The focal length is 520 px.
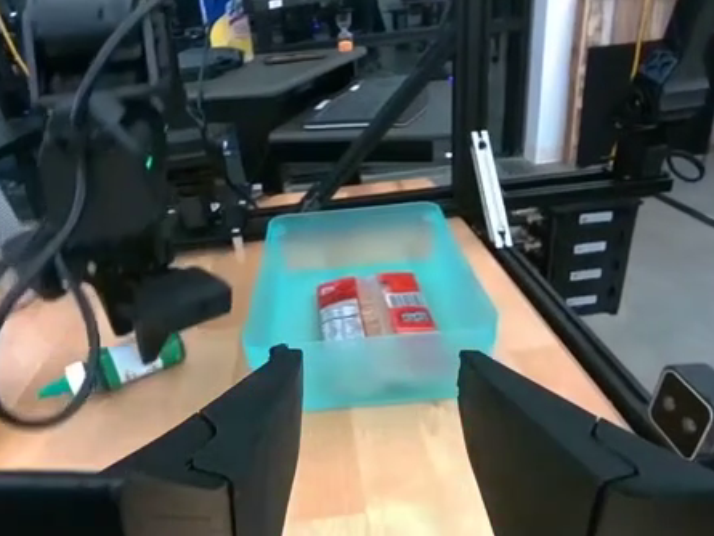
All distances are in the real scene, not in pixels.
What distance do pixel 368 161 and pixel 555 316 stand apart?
1.711 feet

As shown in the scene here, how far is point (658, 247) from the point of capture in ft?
7.76

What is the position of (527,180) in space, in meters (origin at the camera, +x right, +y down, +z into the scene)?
(0.243, -0.125, 0.761)

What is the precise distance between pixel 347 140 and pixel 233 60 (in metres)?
0.48

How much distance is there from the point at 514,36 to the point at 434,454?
338.7 centimetres

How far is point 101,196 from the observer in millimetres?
290

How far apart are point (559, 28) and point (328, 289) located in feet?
10.05

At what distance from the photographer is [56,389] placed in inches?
17.12

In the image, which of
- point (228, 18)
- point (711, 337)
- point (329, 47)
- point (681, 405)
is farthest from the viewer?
point (711, 337)

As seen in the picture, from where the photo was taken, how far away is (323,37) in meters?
1.33

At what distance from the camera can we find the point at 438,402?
39.5 centimetres

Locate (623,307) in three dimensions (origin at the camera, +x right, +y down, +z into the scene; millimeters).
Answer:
(978, 146, 1954)

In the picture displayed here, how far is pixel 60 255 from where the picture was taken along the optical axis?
1.040 ft

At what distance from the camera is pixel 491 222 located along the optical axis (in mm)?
621

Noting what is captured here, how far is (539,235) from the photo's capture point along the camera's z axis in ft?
2.43

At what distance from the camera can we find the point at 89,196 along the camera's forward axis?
287 mm

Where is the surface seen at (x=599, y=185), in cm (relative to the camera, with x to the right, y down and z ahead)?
(32.6, -11.1, 71.9)

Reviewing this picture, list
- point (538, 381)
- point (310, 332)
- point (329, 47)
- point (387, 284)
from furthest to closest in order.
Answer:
point (329, 47) > point (387, 284) > point (310, 332) > point (538, 381)

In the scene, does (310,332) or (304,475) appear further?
(310,332)

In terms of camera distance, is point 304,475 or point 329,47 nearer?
point 304,475

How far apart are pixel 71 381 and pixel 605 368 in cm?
43.8

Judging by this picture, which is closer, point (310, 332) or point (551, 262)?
point (310, 332)

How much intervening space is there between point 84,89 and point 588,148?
342.3cm
